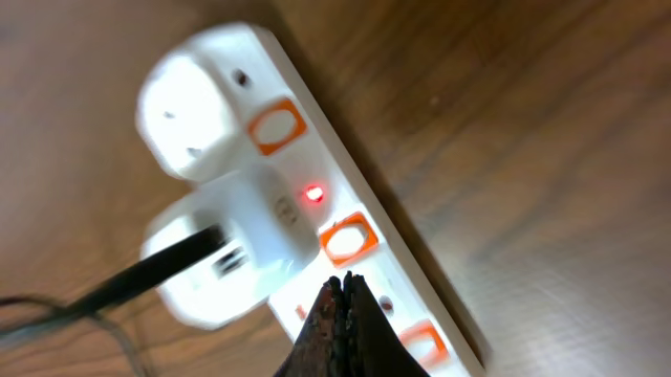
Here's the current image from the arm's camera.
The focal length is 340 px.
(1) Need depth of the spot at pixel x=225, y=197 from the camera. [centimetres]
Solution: I'd say 11.3 centimetres.
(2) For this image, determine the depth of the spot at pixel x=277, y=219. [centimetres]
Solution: 11.3 centimetres.
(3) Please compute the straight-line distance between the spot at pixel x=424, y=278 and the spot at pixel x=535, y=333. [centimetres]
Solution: They're about 5.1 centimetres apart.
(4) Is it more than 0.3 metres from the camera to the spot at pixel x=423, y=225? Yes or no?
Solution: no
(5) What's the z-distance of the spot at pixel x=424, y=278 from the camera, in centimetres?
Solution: Somewhere near 15.0 centimetres.
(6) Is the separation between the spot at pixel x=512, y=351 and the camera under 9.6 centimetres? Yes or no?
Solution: no
